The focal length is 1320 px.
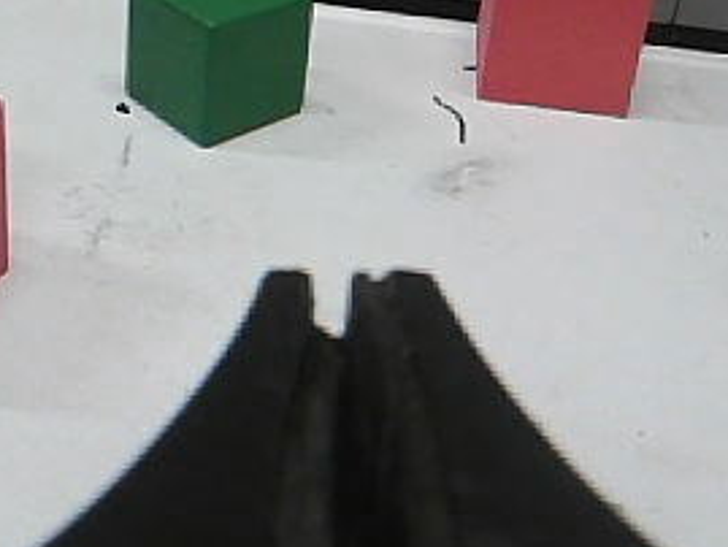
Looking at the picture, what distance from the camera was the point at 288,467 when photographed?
0.085 meters

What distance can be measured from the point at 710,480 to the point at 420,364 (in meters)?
0.282

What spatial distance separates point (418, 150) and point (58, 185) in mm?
128

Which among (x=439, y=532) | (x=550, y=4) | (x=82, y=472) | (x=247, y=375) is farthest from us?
(x=550, y=4)

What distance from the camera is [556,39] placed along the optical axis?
1.631 ft

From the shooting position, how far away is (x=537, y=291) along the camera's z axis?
42.3 centimetres

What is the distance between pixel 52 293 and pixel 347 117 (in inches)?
5.71

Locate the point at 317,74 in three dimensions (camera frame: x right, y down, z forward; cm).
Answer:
(-1.8, -7.8, 51.8)

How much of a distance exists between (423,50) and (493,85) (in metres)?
0.046

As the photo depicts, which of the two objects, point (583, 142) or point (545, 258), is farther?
point (583, 142)

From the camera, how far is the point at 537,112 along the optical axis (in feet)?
1.687

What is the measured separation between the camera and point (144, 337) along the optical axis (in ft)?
1.263

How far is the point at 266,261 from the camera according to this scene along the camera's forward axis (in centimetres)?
41.9

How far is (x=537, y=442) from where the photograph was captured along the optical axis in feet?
0.293

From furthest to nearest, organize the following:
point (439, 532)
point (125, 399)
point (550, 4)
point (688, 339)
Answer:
point (550, 4)
point (688, 339)
point (125, 399)
point (439, 532)

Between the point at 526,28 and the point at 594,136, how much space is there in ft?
0.160

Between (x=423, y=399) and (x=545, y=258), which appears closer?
(x=423, y=399)

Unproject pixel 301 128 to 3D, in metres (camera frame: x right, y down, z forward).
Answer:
(-0.023, -0.053, 0.485)

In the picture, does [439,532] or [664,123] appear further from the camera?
[664,123]

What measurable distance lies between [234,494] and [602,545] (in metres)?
0.021

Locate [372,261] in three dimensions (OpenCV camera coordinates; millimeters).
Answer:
(3, -4, 425)

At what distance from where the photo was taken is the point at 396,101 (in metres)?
0.508

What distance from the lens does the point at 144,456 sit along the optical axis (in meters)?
0.085
